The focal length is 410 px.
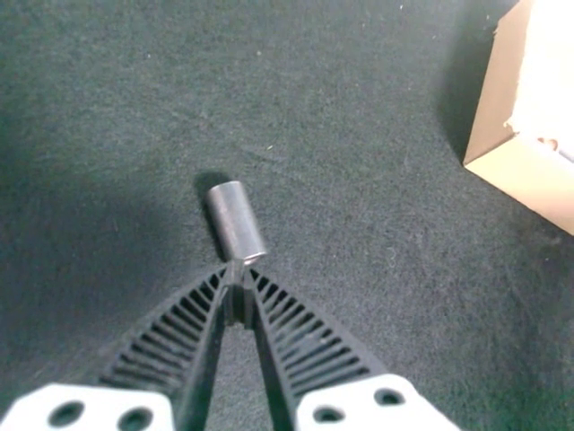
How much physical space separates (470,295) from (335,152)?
96mm

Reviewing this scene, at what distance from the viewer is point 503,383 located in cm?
18.9

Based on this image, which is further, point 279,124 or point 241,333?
point 279,124

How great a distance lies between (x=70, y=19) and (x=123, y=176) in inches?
3.10

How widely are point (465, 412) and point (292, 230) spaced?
4.30 inches

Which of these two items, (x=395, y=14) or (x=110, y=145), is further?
(x=395, y=14)

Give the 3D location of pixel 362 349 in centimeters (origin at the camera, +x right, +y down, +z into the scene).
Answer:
(1.9, 3.1, 9.0)

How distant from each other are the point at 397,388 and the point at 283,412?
2.3 cm

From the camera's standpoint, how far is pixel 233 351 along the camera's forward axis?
6.16 inches

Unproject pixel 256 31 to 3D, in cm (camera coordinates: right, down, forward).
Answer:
(-1.1, -9.3, 21.4)

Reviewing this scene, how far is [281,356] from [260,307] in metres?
0.02

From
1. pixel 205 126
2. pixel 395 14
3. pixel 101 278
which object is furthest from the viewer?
pixel 395 14

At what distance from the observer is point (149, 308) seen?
151mm

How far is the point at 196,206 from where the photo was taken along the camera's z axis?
17.0 cm

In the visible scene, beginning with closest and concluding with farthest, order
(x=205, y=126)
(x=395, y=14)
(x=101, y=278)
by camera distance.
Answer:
1. (x=101, y=278)
2. (x=205, y=126)
3. (x=395, y=14)

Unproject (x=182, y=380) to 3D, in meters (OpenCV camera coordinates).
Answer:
(-0.019, 0.034, 0.082)

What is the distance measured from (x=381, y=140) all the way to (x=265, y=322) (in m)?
0.15

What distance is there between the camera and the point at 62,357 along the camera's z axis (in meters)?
0.14

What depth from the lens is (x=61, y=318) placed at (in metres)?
0.14

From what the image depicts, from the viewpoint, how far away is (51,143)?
160 mm

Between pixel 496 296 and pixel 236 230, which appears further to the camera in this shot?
pixel 496 296

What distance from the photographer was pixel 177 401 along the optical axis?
2.99 inches

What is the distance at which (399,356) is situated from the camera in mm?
177
